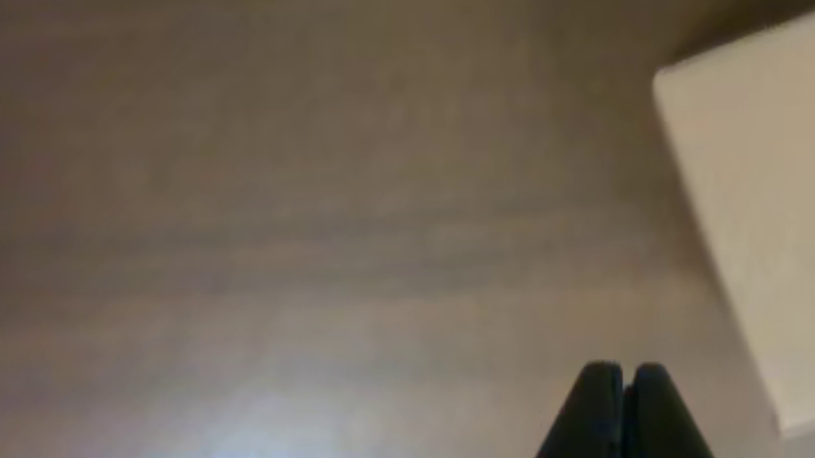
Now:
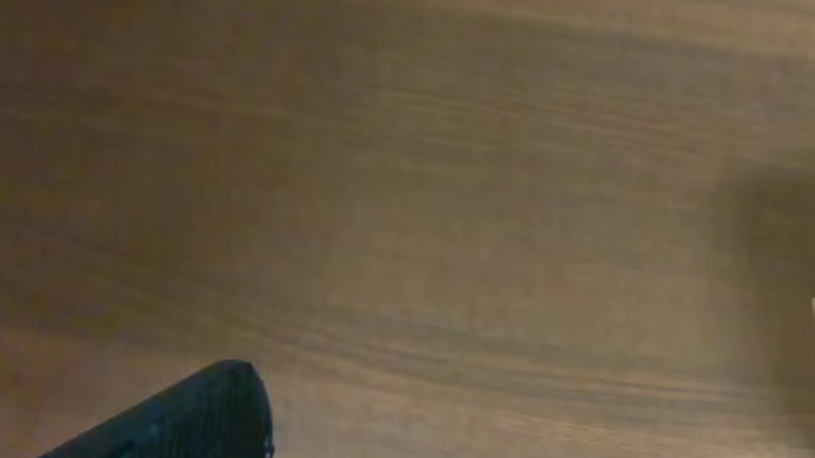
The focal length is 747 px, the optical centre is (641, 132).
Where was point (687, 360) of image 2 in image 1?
[502, 196]
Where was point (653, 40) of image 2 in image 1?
out of view
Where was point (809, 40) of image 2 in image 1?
out of view
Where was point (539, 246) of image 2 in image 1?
[273, 95]
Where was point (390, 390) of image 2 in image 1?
[145, 316]
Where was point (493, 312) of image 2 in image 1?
[240, 194]
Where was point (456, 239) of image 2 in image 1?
[164, 113]
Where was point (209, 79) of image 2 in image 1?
out of view
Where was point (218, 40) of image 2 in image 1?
out of view
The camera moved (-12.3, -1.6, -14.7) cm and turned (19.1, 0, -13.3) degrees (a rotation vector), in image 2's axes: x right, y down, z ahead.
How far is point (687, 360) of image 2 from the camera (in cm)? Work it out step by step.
In image 1: (502, 196)
Lens distortion: small
Corrected for the turn = (502, 196) rotated by (-19.1, 0, 13.3) degrees = (448, 424)
Shift in x = 448 − 687 = -239 px
Pixels from centre = 448 − 641 = -193 px
Depth = (focal length × move right − pixels from centre × move ahead) / shift = (747 × (-12.3) − (-193) × (-14.7)) / (-239) = (-9188.1 − 2837.1) / (-239) = -12025.2 / (-239) = 50.3 cm
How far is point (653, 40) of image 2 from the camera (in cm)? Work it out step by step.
In image 1: out of view, so can't triangulate
Depth by eye ≈ 56.7 cm
